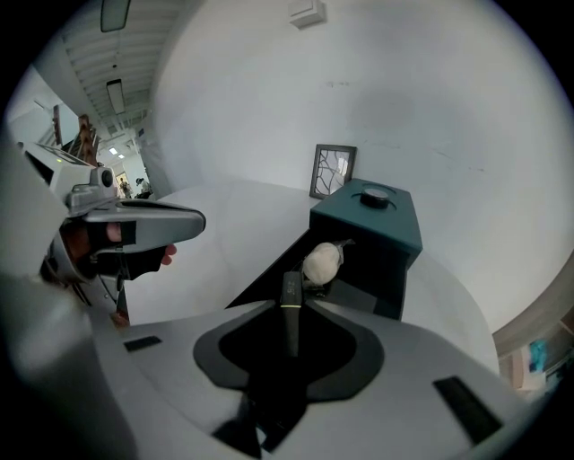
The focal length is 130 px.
[request] Report the depth value at point (377, 224). Give it in metres.
[reply] ~0.153 metres
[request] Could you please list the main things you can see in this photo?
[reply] There is a dark teal box with a black knob and an open drawer, a pale round object, a small dark picture frame, a white table, and grey and black gripper parts.
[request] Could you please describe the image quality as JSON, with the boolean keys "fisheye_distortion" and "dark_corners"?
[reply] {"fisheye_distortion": true, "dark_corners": true}
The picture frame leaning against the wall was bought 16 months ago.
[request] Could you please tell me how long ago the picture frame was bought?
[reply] The picture frame was bought 16 months ago.
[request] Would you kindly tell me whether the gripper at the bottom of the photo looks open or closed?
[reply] The gripper appears to be closed, with its jaws meeting around the middle.
